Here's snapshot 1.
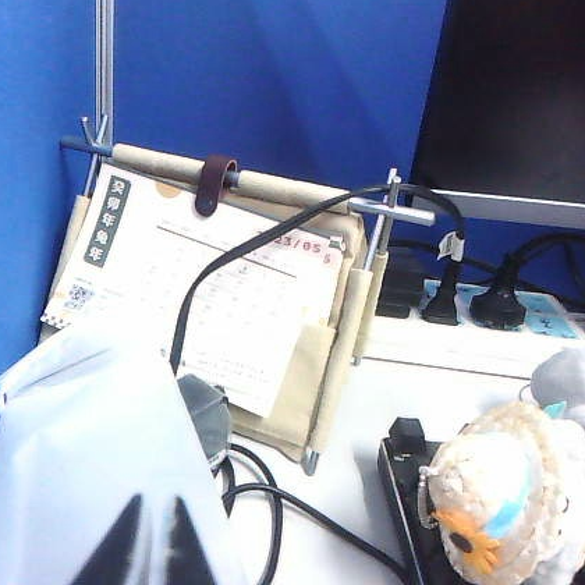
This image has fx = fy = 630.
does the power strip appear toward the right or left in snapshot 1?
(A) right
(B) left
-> A
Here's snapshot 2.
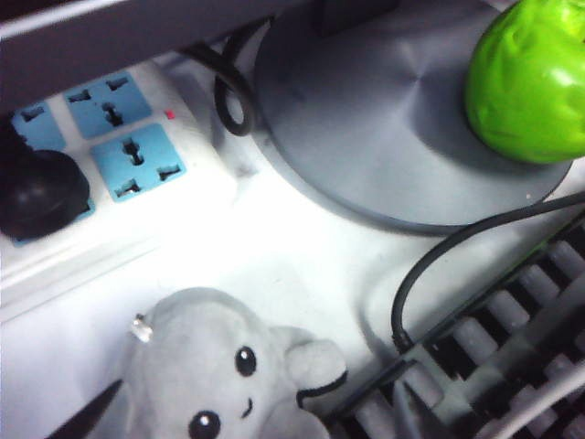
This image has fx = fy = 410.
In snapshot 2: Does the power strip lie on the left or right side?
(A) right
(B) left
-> B
